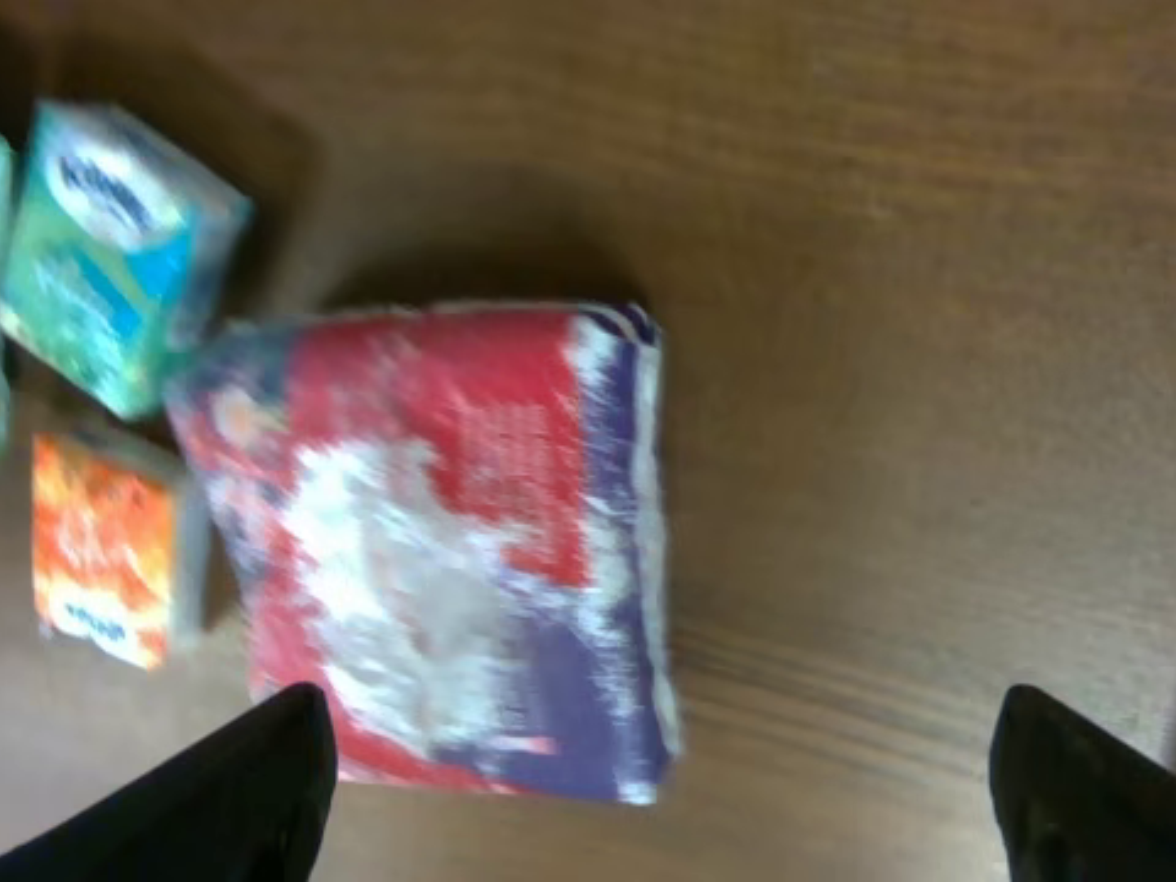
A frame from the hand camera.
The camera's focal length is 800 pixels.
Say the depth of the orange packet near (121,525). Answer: 25.8 centimeters
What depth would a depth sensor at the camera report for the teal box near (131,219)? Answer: 22.2 centimeters
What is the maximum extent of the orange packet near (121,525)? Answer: 8.0 centimeters
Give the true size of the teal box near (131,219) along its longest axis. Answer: 7.8 centimeters
